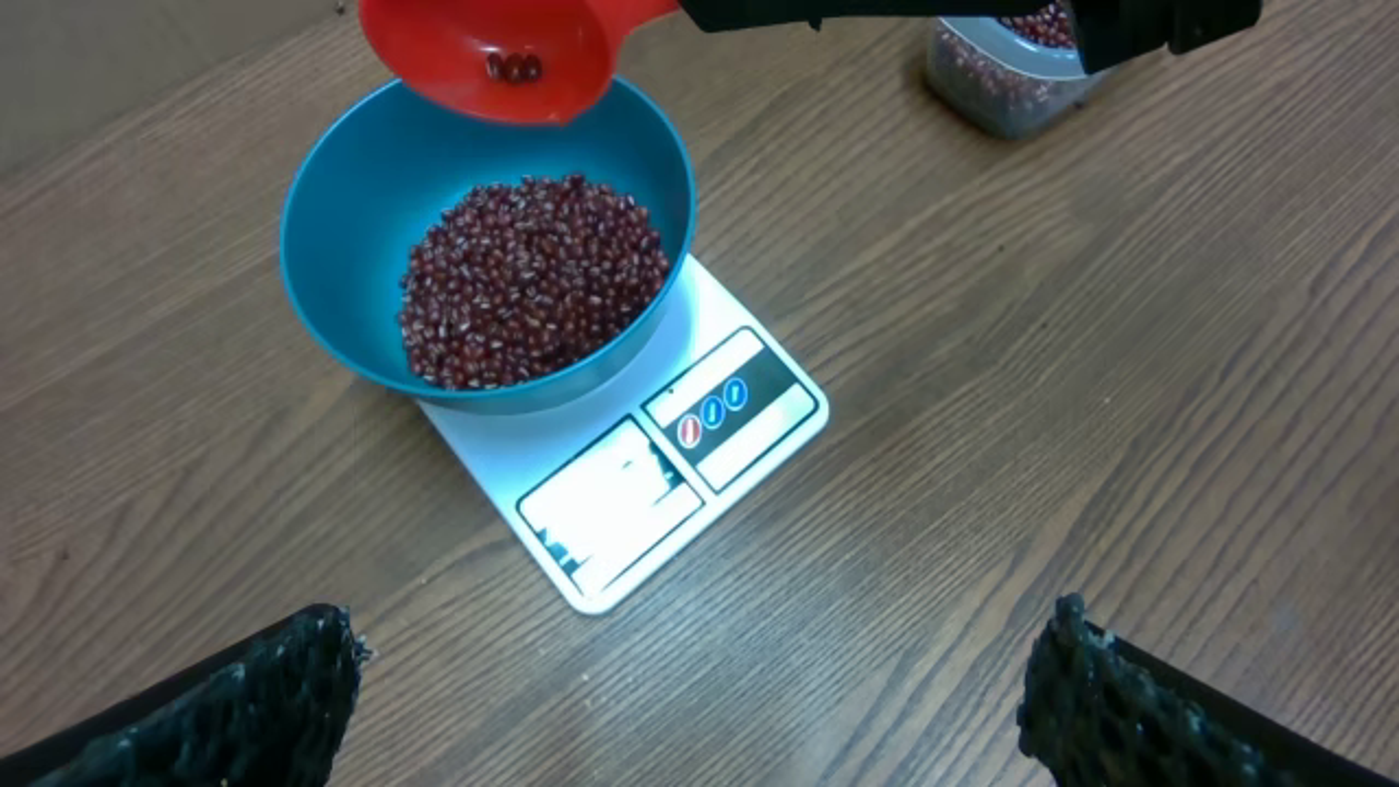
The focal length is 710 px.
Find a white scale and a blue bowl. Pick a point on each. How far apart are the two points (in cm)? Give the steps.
White scale: pixel (608, 473), depth: about 32.6 cm
Blue bowl: pixel (405, 154), depth: about 33.0 cm
Gap in the image plane: about 17.7 cm
Depth gap = 33.0 - 32.6 = 0.4 cm
Distance = sqrt(gap in the image plane^2 + depth gap^2) = sqrt(17.7^2 + 0.4^2) = 17.7 cm
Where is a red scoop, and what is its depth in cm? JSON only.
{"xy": [433, 36], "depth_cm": 19.6}
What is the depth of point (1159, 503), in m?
0.335
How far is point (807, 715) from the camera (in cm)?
30.2
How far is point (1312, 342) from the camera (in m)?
0.368
